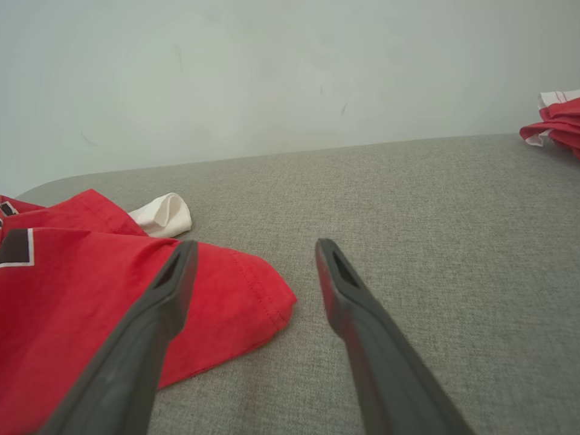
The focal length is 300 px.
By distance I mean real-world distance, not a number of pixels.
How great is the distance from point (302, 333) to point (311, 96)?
39.4cm

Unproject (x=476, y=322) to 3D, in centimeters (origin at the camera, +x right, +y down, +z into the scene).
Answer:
(8.8, 4.9, 14.5)

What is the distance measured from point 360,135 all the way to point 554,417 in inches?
16.67

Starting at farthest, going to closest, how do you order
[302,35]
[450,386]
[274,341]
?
[302,35], [274,341], [450,386]

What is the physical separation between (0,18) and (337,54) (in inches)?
24.70

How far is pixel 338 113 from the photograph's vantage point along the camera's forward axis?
0.468 meters

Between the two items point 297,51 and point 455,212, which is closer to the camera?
point 455,212

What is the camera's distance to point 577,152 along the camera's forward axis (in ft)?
0.763

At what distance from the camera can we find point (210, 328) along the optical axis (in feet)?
0.487

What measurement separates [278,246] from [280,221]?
0.029 m

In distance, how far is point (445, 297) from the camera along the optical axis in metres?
0.157

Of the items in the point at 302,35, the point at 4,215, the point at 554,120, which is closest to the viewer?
the point at 4,215

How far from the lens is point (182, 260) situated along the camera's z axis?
0.300 ft

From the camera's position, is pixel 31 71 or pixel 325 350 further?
pixel 31 71

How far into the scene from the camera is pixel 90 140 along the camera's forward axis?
596 mm

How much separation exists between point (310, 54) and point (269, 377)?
42.5 cm

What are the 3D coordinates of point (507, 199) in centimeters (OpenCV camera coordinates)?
(14.8, -1.3, 21.1)

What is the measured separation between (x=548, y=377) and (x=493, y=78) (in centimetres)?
40.8

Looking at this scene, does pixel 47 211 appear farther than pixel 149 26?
No

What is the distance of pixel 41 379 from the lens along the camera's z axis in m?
0.140

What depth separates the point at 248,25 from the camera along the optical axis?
41.9cm

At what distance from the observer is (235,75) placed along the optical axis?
0.462m

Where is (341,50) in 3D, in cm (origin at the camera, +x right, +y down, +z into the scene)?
(7.1, -23.4, 41.7)
